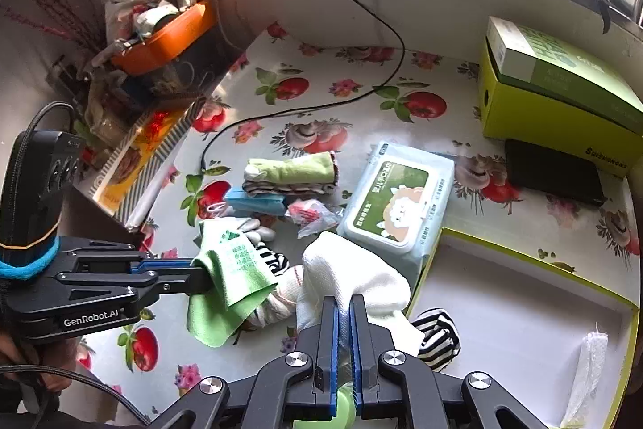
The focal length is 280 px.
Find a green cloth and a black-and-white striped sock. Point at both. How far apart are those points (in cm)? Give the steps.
Green cloth: at (316, 167), depth ≈ 31.0 cm
Black-and-white striped sock: at (440, 345), depth ≈ 21.4 cm
Difference in the image plane ≈ 20.7 cm
Depth difference = 31.0 - 21.4 = 9.6 cm
Total distance = √(difference in the image plane² + depth difference²) = √(20.7² + 9.6²) = 22.8 cm
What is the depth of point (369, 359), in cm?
8.1
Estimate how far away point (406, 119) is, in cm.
37.5
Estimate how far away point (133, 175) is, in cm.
48.2
